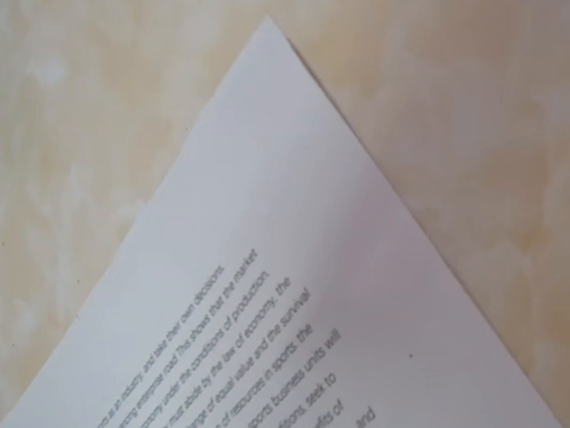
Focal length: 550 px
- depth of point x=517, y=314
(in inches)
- approx. 4.0 inches
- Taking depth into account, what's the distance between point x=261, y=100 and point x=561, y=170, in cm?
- approx. 8.3 centimetres
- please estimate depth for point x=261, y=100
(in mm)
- approx. 156 millimetres
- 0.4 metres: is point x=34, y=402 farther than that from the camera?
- no
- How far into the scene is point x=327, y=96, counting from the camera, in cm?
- approx. 14.1 centimetres
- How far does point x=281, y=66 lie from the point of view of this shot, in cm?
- approx. 15.1 centimetres
